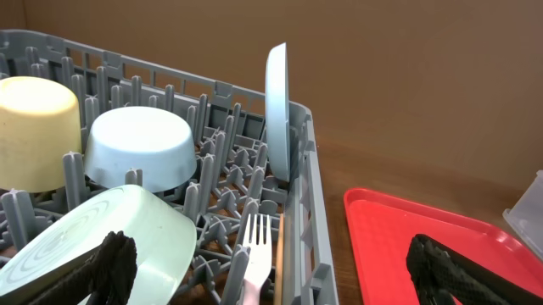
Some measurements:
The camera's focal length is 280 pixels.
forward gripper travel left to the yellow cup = 0.135 m
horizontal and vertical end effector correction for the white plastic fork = left: 0.009 m, down: 0.102 m
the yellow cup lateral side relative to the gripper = left
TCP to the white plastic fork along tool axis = 0.083 m
